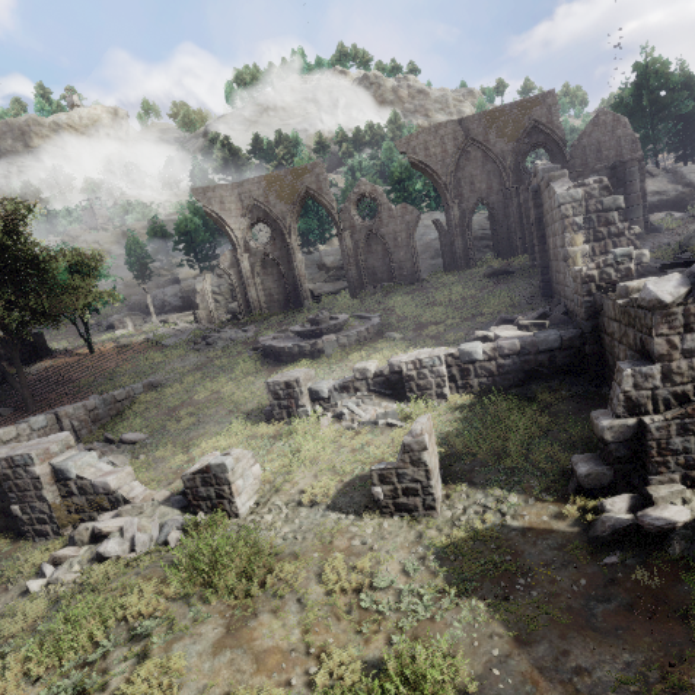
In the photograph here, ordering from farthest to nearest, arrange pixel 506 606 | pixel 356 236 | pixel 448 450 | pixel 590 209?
pixel 356 236 > pixel 590 209 > pixel 448 450 > pixel 506 606

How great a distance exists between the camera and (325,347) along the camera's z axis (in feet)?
70.7

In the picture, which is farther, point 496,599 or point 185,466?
point 185,466

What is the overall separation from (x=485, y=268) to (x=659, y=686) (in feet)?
88.5

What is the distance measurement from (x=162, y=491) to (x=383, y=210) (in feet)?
87.6

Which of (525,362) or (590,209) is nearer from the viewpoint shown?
(525,362)

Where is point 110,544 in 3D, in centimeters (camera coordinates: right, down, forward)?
(-510, 427, 1003)

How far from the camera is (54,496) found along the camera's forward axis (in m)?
12.5

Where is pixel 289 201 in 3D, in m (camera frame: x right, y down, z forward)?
(-4.09, -10.36, 35.02)

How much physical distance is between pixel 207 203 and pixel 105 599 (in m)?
31.6

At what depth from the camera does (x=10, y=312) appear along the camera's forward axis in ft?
75.8

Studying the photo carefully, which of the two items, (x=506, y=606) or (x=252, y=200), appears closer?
(x=506, y=606)

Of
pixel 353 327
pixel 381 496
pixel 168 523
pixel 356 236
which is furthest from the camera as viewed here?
pixel 356 236

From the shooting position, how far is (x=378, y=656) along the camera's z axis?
6.79m

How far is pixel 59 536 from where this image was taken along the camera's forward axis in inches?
490

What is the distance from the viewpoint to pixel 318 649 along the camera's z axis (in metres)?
6.99

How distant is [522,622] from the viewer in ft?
22.0

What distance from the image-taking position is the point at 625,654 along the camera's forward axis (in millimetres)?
5805

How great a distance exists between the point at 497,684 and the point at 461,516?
138 inches

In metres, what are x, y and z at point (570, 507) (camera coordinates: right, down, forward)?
(4.43, 3.19, 8.76)

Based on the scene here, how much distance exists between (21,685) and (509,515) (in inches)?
336

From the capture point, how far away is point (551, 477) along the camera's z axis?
31.3ft

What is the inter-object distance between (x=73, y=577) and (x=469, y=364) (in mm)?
11264
